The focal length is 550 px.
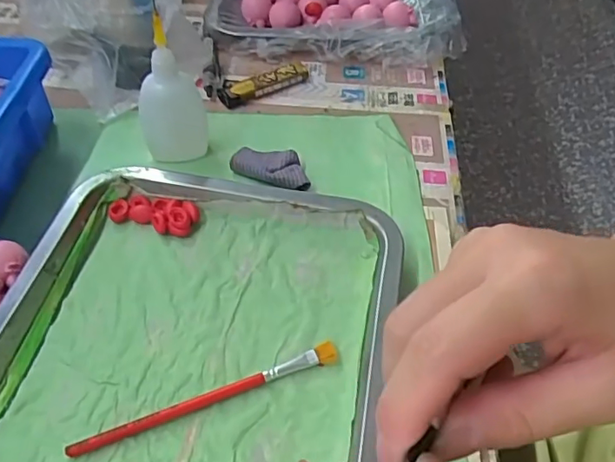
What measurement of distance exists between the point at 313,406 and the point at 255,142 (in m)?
0.217

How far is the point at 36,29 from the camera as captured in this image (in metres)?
0.434

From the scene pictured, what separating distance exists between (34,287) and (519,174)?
1.413 metres

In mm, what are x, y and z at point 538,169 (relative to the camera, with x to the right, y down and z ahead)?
(635, -169, 1507)

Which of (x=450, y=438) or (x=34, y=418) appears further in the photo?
(x=34, y=418)

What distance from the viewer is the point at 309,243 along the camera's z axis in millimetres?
354

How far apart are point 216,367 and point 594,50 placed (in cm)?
204.7

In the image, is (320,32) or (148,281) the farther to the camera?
(320,32)

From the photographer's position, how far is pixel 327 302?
1.072 feet

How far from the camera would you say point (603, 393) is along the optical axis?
5.97 inches

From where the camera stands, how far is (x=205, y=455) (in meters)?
0.267

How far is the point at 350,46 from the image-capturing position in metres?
0.482

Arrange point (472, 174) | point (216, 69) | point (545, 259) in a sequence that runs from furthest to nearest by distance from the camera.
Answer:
point (472, 174), point (216, 69), point (545, 259)

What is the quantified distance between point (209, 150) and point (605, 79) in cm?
179.7

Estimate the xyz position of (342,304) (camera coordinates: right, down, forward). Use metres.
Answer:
(0.021, 0.044, 0.325)

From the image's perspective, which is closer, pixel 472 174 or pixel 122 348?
pixel 122 348

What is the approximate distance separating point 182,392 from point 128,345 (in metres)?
0.044

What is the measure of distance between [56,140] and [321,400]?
284 millimetres

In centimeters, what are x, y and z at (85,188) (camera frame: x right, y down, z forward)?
(-14.3, -2.7, 35.3)

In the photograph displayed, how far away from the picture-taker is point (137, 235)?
35.3 centimetres

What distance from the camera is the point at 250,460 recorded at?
0.267m

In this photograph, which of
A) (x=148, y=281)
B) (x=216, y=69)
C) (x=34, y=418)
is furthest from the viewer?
(x=216, y=69)

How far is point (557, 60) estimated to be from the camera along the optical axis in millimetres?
1835
